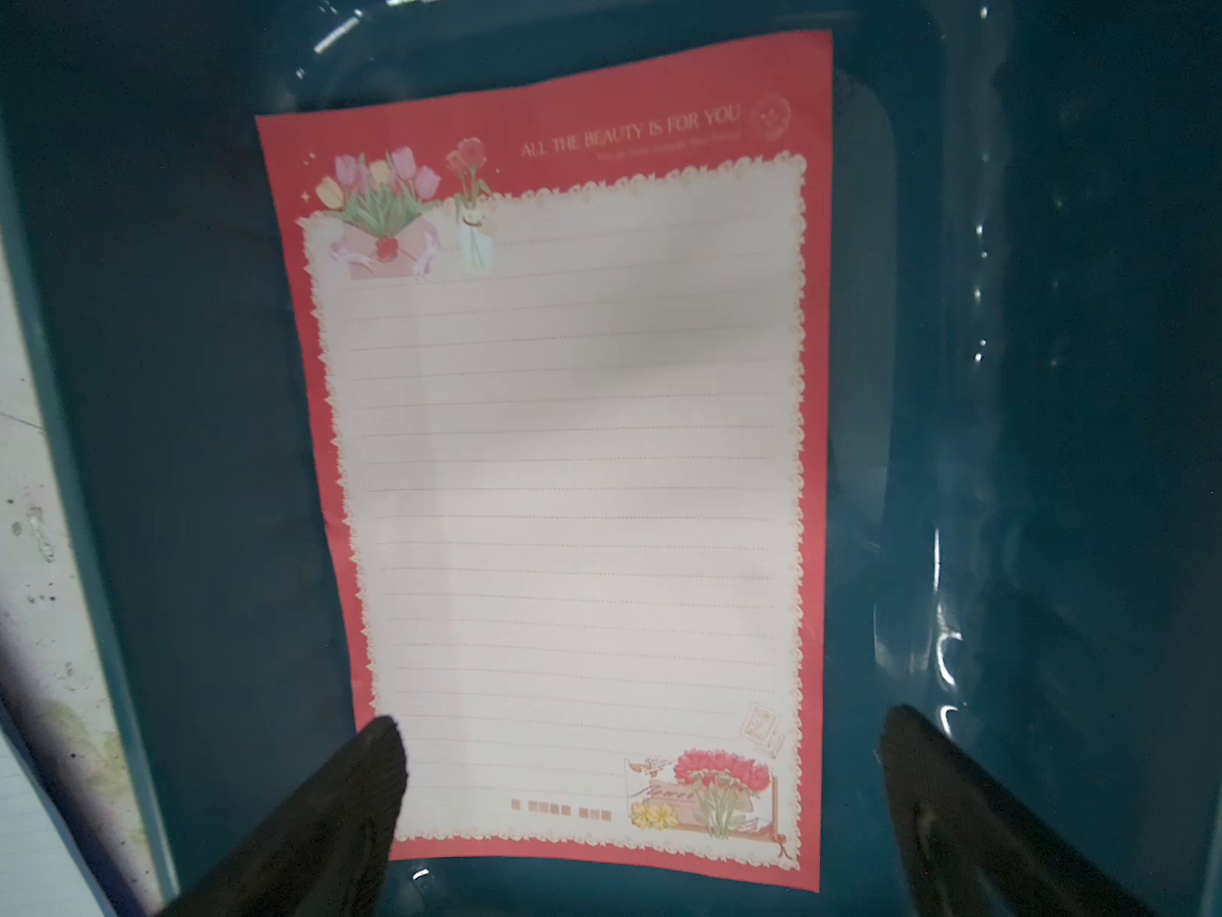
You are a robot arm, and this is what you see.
Actual length of the red-bordered sheet, please.
24.4 centimetres

The red-bordered sheet: how wide?
16.5 centimetres

Let me know the depth of the red-bordered sheet.
15.4 centimetres

